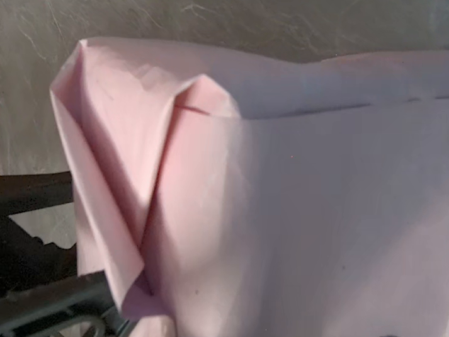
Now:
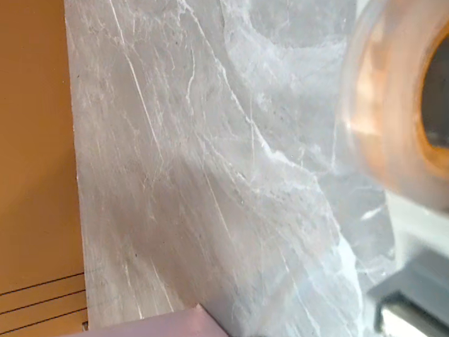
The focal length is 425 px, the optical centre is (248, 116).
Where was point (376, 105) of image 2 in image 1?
moved
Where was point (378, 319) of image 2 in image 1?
out of view
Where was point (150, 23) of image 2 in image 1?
out of view
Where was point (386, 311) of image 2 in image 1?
out of view
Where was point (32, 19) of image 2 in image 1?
out of view
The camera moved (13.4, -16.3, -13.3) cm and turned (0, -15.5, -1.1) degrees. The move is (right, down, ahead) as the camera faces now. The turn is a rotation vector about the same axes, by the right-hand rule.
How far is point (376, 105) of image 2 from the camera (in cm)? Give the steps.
In image 1: it moved, so can't triangulate
Depth: about 8.2 cm
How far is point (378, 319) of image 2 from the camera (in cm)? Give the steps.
In image 1: out of view, so can't triangulate
Depth: about 11.2 cm
